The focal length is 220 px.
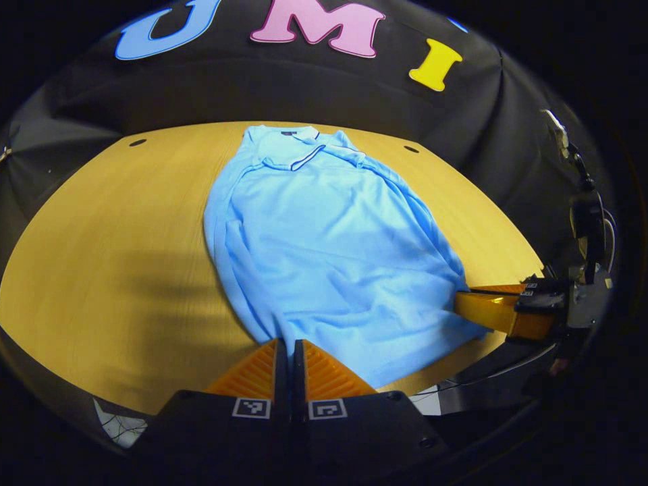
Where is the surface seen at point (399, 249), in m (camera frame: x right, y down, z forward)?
(0.090, 0.008, 0.247)

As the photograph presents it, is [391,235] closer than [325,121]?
Yes

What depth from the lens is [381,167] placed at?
0.38 meters

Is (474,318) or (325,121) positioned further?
(325,121)

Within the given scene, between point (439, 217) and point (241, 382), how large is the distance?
1.213 feet

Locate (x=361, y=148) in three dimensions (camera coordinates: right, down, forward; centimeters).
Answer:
(10.1, -27.1, 50.5)

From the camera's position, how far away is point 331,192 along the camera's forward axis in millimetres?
300

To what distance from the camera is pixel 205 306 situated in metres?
0.15

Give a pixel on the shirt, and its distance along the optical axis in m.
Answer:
[327, 249], 0.226 m

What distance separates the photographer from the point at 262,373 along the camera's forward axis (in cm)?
8.8

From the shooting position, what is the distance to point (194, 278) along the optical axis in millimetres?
169

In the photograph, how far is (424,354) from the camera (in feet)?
0.52

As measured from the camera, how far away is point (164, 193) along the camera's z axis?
9.64 inches

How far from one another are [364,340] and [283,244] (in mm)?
130

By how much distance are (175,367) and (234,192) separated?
239 millimetres

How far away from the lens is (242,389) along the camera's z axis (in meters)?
0.07

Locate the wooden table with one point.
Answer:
(111,271)

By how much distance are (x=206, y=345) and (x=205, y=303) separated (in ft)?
0.14

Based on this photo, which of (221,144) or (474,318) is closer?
(474,318)
